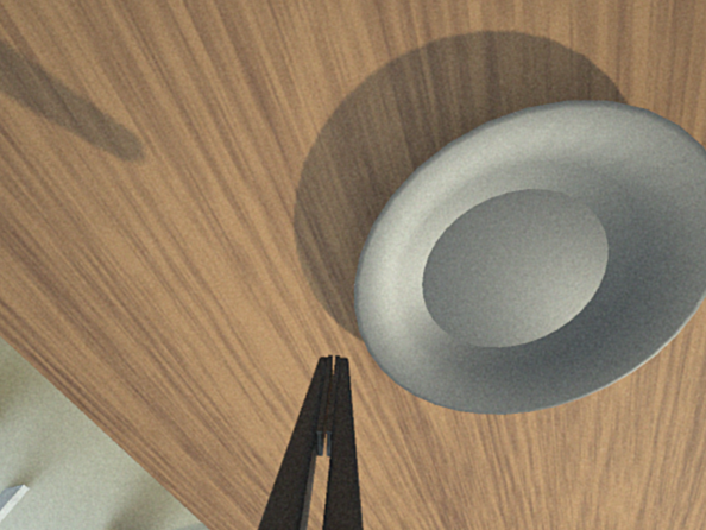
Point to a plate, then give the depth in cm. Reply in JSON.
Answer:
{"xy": [541, 257], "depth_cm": 17.6}

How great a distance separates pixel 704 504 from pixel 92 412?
0.57m

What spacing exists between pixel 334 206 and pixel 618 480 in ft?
1.20

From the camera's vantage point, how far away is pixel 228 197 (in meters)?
0.17

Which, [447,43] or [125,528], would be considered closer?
[447,43]

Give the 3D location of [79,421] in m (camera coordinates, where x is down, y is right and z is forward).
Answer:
(0.734, -1.293, 1.476)

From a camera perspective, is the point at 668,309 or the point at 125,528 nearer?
the point at 668,309

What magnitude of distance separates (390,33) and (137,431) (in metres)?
0.34

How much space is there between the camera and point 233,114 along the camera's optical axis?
5.86 inches

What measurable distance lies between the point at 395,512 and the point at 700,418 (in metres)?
0.28

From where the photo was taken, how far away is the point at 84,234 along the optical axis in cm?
18.0

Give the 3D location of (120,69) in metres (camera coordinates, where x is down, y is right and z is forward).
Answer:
(-0.091, -0.108, 0.141)

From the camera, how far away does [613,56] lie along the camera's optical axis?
134 millimetres

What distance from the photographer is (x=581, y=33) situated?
0.13m

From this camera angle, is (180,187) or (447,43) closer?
(447,43)

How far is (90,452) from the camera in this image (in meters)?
1.59

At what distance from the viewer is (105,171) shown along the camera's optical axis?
6.43 inches

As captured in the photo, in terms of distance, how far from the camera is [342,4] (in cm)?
12.8
